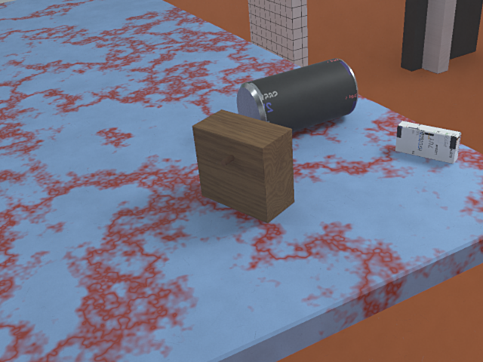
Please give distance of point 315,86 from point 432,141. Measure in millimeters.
Roughly 132 mm
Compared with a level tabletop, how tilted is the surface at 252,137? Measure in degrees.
Roughly 0 deg
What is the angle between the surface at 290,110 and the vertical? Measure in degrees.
Roughly 11 deg
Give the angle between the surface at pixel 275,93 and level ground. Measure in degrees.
Roughly 42 deg
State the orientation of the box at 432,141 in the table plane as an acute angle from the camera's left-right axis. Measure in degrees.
Roughly 36 deg
